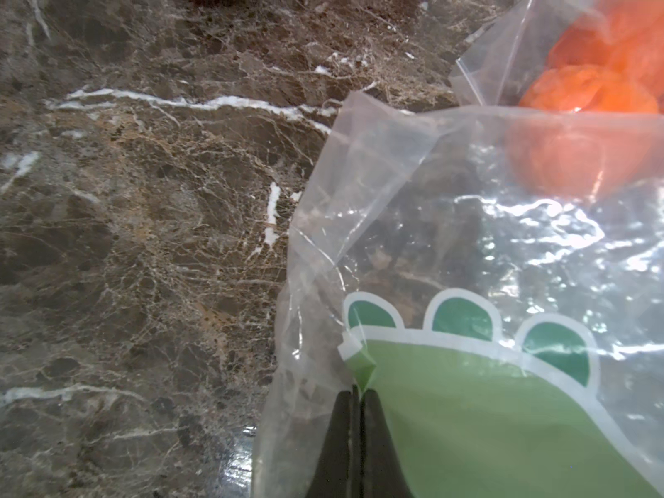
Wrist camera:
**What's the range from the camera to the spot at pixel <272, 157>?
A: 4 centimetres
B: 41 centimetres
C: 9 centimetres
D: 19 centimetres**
D: 19 centimetres

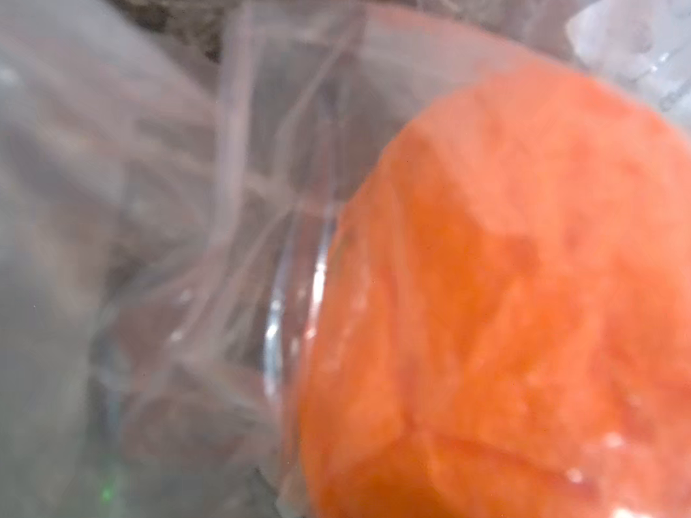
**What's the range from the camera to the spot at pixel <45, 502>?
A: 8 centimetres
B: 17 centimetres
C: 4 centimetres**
A: 8 centimetres

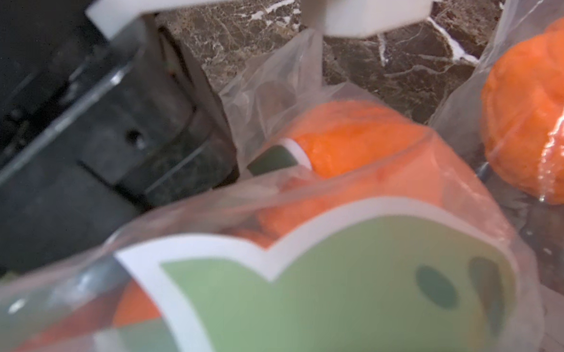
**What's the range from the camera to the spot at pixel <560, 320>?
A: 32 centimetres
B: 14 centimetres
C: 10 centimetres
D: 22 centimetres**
B: 14 centimetres

